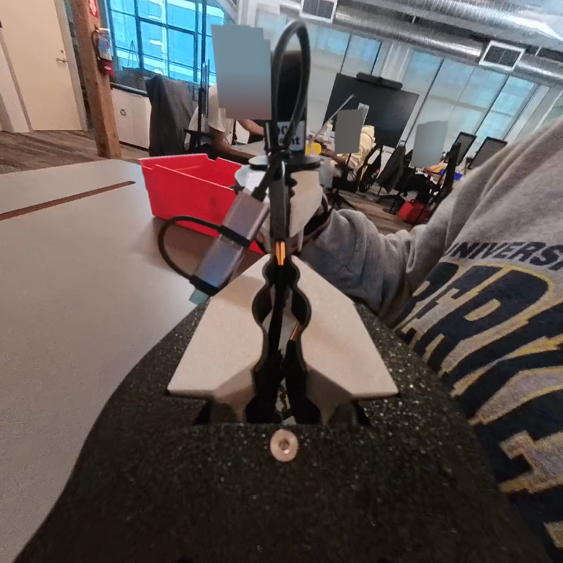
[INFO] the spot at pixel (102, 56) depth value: 2.51 m.
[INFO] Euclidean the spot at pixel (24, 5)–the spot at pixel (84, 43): 1.48 m.
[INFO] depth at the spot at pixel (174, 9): 4.08 m.
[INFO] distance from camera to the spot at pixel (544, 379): 0.17 m.
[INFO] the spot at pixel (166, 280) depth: 0.33 m.
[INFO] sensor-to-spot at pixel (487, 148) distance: 2.45 m.
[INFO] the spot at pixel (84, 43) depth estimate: 2.45 m.
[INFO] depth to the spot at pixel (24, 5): 2.88 m.
